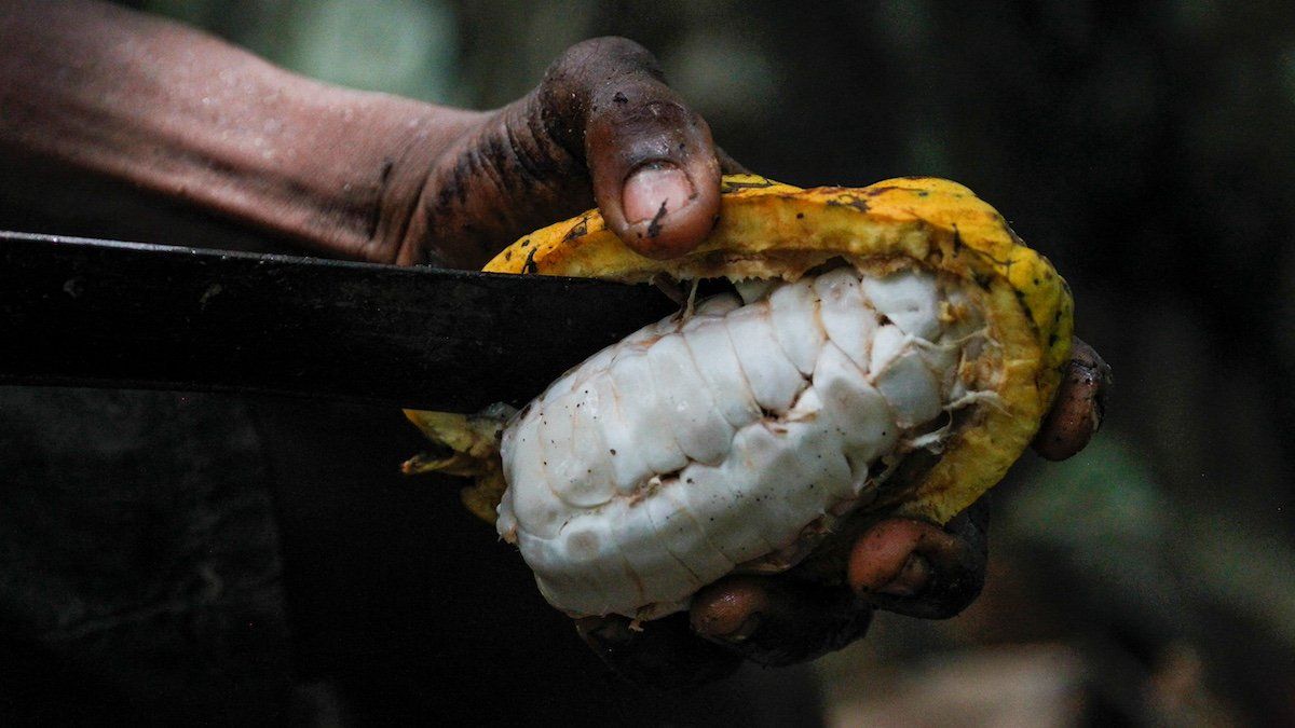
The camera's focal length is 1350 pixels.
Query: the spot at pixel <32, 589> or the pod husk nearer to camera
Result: the pod husk
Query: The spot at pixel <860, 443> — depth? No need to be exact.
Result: 37 cm
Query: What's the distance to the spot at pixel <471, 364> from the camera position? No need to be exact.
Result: 41 cm
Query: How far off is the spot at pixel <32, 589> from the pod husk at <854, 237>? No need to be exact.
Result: 34 cm
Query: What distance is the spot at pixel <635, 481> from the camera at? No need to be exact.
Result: 39 cm
